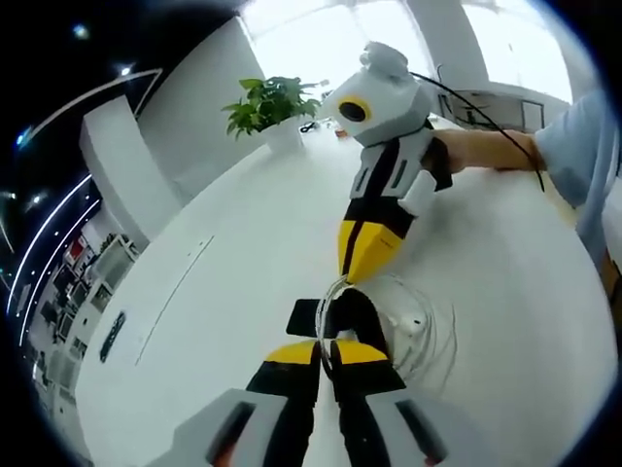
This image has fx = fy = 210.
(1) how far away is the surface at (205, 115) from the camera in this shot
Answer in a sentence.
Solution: The camera sees the surface at (205, 115) at a depth of 73.3 inches.
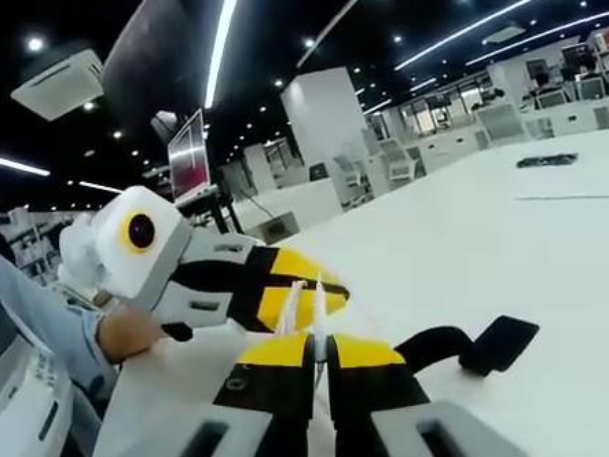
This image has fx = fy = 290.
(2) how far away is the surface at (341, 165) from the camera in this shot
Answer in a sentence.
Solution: The camera sees the surface at (341, 165) at a depth of 195.3 inches.
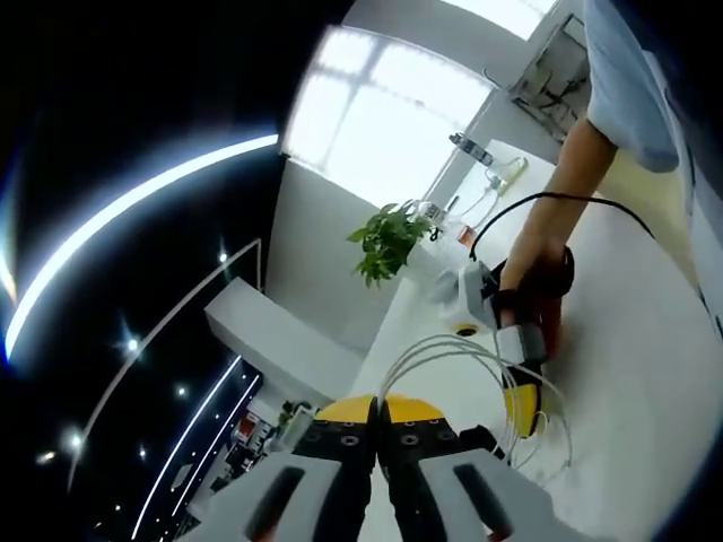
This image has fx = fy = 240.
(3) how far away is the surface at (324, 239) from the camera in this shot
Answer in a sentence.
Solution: The camera sees the surface at (324, 239) at a depth of 108.3 inches.
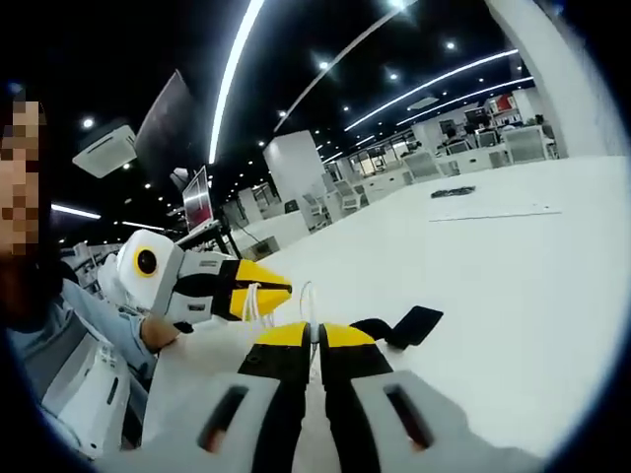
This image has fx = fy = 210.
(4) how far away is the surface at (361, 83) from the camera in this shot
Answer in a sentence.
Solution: The camera sees the surface at (361, 83) at a depth of 140.7 inches.
